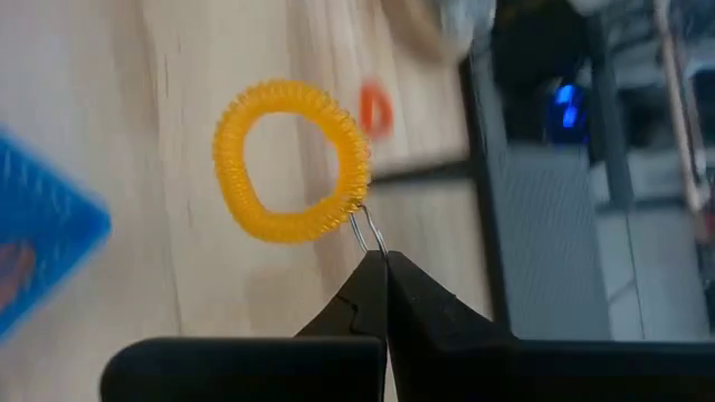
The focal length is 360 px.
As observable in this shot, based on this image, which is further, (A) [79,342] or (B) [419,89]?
(B) [419,89]

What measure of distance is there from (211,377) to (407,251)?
0.361 meters

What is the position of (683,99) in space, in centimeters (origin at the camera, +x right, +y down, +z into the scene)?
(196.1, -61.4, 213.6)

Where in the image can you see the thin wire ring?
[368, 233]

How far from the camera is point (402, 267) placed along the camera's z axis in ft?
0.300

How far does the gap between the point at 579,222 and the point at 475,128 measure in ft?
0.641

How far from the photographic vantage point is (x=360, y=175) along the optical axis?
113mm

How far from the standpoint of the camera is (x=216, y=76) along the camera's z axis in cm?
27.1

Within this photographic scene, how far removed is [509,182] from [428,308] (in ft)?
0.734

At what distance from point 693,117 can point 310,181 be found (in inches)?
110.34

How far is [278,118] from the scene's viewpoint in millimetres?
303

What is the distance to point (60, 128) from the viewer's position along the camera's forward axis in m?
0.208

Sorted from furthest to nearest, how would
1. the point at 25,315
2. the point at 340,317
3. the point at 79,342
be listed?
the point at 79,342
the point at 25,315
the point at 340,317

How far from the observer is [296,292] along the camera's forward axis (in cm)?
29.6

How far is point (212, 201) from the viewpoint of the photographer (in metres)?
0.260

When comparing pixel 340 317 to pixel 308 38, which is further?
pixel 308 38

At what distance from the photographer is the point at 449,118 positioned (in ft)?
1.534

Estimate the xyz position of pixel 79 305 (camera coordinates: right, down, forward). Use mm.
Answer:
(-157, 59, 204)
